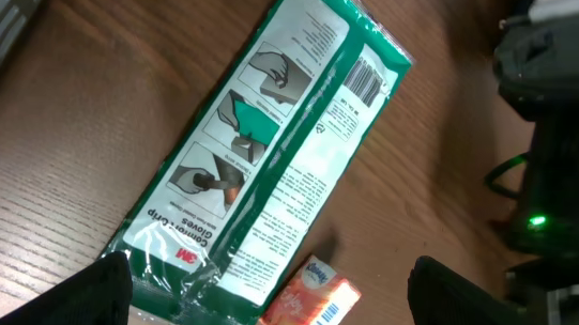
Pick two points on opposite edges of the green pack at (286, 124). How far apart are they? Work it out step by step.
Real span ~ 30.3 cm
Edges: (161, 317), (363, 9)
Span in the image = sqrt((363 - 161)**2 + (317 - 9)**2) = 368 px
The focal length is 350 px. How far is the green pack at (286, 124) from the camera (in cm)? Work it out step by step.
Distance = focal length * real span / span in the image = 350 * 30.3 / 368 = 28.8 cm
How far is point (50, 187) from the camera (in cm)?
23.4
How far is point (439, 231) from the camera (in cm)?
37.6
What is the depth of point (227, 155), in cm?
26.5
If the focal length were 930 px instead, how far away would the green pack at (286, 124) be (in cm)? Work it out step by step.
Distance = focal length * real span / span in the image = 930 * 30.3 / 368 = 76.6 cm
